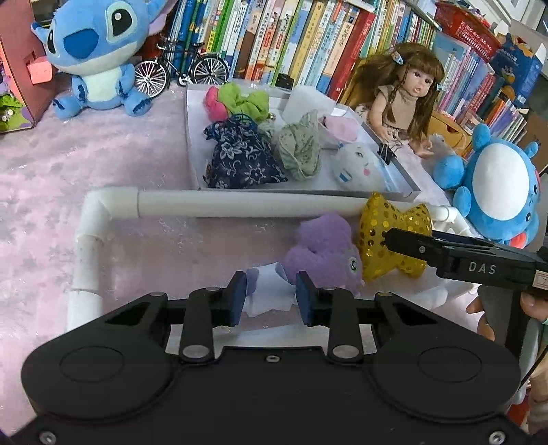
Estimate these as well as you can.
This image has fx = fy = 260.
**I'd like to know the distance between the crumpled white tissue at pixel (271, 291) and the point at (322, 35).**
49.1cm

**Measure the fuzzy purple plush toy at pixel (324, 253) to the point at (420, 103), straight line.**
42.8cm

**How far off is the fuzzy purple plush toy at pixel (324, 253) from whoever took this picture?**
19.9cm

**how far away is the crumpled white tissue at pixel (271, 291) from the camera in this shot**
13.9cm

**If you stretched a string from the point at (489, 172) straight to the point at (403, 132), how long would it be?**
20.2cm

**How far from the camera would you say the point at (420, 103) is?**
42.0cm

